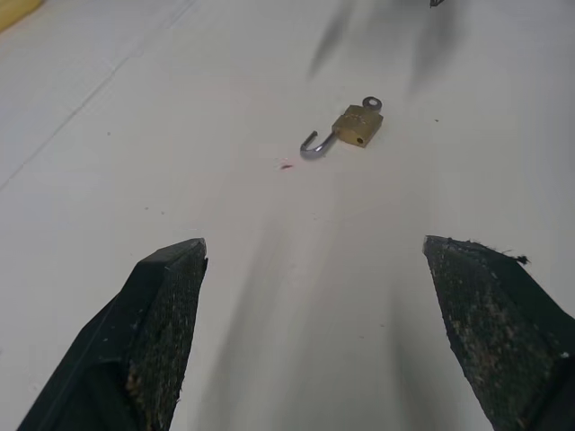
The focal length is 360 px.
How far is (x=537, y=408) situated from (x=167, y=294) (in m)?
0.071

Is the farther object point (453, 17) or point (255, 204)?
point (453, 17)

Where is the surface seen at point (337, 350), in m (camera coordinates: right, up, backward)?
(0.021, -0.055, -0.147)

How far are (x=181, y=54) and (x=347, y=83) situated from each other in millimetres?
185

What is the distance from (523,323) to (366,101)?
197mm

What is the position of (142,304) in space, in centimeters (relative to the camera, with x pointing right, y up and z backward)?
(-2.7, -1.6, -6.6)

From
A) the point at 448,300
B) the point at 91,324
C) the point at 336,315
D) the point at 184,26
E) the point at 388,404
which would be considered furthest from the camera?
the point at 184,26

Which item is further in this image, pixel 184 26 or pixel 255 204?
pixel 184 26

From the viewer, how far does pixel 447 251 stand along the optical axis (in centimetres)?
9.1

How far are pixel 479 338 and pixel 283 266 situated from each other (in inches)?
4.28

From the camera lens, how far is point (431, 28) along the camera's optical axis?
27.2cm

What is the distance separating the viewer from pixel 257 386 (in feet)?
0.476

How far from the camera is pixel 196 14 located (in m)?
0.398

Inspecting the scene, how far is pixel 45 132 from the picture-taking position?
31.0 cm

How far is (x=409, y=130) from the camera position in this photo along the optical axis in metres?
0.212

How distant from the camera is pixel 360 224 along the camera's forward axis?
0.591 feet

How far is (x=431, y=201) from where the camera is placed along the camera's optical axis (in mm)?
179

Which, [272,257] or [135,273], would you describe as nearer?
[135,273]

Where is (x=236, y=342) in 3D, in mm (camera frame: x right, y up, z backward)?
(-22, -55, -158)

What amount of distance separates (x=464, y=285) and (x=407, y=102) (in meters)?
0.174

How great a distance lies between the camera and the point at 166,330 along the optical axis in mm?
72

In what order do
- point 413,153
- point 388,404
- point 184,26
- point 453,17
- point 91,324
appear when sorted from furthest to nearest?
point 184,26 > point 453,17 > point 413,153 > point 388,404 > point 91,324
